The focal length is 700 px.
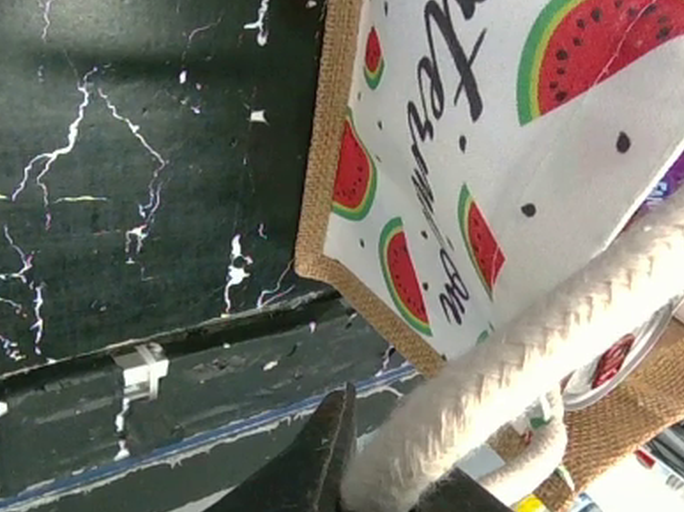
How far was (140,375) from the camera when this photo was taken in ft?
1.009

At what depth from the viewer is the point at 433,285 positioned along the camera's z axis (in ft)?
0.812

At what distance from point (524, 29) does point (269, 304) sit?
195 millimetres

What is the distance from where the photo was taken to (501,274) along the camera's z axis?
170mm

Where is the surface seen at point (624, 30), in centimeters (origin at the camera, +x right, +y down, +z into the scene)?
(5.9, -4.7, 14.6)

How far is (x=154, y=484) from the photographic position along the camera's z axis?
0.355 m

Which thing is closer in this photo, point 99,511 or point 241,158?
point 241,158

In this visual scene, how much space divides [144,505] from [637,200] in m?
0.313

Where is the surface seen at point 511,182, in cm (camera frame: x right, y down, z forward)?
(4.0, -1.7, 16.2)

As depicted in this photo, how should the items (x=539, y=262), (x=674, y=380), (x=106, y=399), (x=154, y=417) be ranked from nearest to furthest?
(x=539, y=262), (x=674, y=380), (x=106, y=399), (x=154, y=417)

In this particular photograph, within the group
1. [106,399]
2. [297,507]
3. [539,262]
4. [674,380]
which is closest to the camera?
[297,507]

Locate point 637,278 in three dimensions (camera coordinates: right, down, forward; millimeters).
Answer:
(34, 3, 78)

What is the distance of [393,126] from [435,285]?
0.195 feet

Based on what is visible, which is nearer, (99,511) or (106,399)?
(106,399)

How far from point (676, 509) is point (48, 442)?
816 millimetres

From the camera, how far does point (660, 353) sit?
11.03 inches

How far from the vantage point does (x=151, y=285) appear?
27.6cm

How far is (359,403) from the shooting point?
1.399 ft

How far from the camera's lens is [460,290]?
0.223 meters

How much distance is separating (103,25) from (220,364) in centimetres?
17.4

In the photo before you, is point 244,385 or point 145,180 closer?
point 145,180

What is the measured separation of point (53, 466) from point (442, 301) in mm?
194

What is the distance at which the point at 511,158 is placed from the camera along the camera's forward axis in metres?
0.162
